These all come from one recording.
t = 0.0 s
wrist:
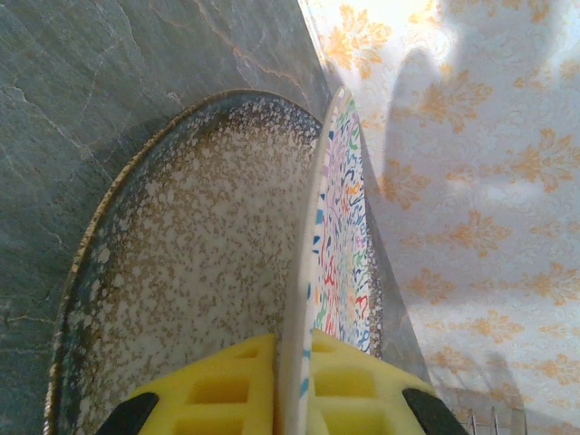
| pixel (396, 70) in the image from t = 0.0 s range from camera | 29.6 cm |
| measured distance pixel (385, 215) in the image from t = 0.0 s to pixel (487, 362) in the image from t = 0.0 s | 26.0 cm |
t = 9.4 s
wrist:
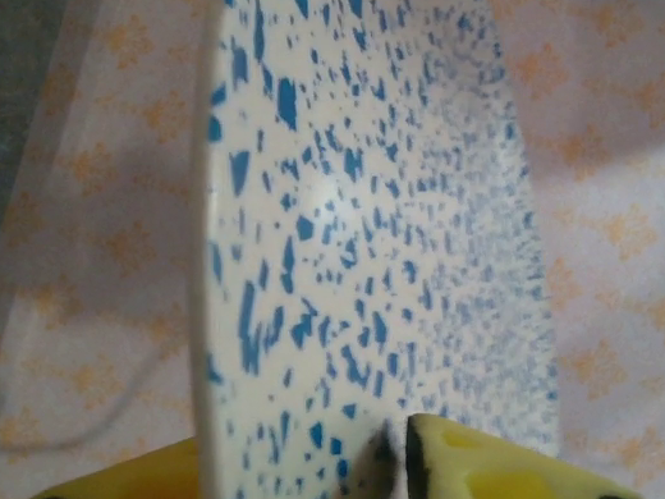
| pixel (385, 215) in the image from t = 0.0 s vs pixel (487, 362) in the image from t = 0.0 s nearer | pixel (385, 215) in the image from t = 0.0 s |
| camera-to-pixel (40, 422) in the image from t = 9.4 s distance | 51.5 cm |
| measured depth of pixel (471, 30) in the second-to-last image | 26.0 cm |
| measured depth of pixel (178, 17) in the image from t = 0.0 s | 17.9 cm |
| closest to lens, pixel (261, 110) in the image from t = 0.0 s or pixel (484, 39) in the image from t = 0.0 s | pixel (261, 110) in the image from t = 0.0 s |
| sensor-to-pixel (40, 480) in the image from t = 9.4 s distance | 51.1 cm |
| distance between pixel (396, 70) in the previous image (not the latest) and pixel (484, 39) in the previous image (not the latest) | 6.5 cm |
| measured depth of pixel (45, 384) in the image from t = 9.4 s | 51.7 cm |
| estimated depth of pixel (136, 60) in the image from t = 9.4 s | 53.5 cm |
